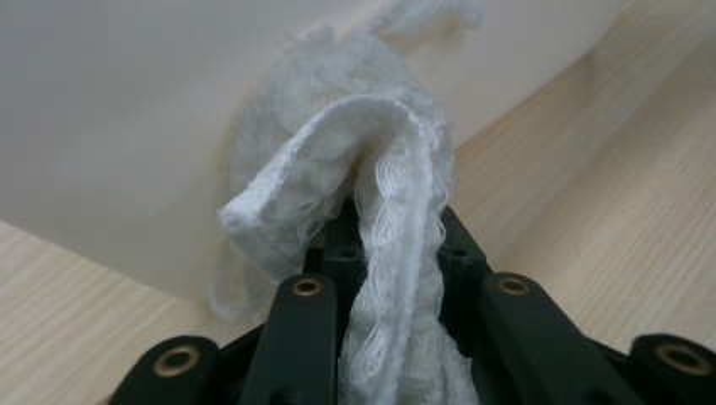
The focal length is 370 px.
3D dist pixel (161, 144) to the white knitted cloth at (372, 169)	4.4 cm
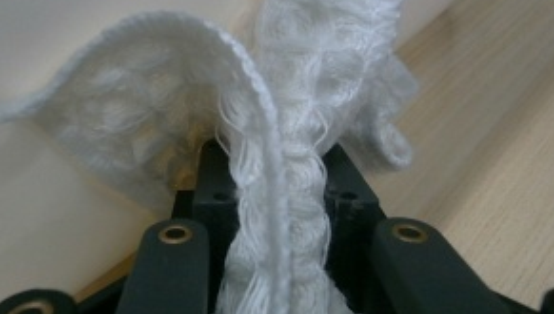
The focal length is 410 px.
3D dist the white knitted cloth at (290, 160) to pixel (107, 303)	4.2 cm
